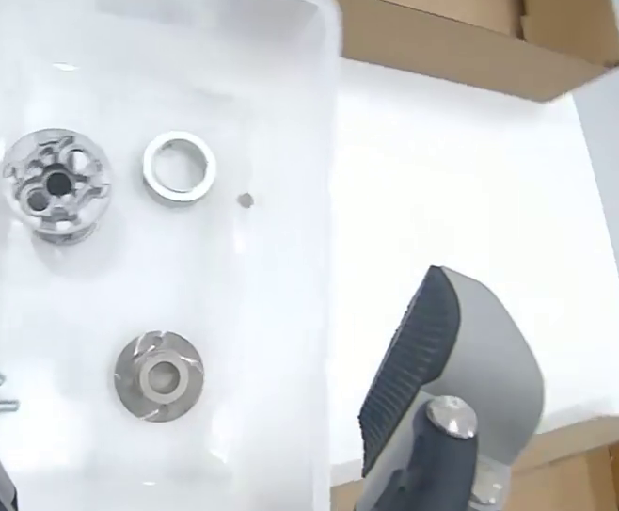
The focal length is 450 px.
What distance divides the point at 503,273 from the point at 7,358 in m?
0.367

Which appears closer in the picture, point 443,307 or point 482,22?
point 443,307

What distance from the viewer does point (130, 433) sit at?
25.5 centimetres

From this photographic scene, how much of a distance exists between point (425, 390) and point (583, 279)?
1.341 ft

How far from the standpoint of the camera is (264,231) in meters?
0.315

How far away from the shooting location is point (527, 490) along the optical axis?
37.4 centimetres

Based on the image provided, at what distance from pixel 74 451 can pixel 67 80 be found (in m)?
0.231

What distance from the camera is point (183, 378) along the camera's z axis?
0.894 feet

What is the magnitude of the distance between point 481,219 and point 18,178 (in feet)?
1.128

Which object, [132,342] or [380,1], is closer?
[132,342]

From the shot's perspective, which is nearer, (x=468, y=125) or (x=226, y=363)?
(x=226, y=363)

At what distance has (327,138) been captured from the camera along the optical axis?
0.791 feet

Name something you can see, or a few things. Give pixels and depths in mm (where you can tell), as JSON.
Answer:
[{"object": "metal ring", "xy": [181, 170]}, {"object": "clear plastic bin", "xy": [330, 37]}, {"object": "small bolt", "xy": [1, 405], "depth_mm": 224}, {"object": "flanged hub", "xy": [161, 379], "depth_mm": 267}]

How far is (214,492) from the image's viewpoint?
272 millimetres

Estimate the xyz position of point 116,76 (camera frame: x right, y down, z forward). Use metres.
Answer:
(-0.129, -0.120, 0.285)

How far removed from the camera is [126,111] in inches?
11.19

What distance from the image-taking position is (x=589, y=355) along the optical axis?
42.6 centimetres

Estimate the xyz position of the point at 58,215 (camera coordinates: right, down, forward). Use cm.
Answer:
(-12.7, -1.9, 21.2)
